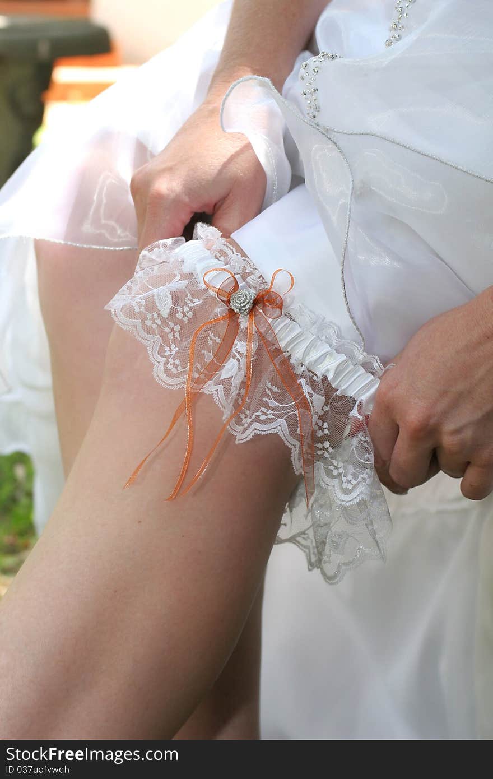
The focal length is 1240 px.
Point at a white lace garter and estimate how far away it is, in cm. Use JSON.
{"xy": [267, 398], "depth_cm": 73.8}
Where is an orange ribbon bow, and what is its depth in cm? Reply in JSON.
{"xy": [275, 355], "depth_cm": 74.2}
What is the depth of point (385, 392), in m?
0.726
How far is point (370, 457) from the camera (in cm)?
74.6
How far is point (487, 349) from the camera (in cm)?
70.3
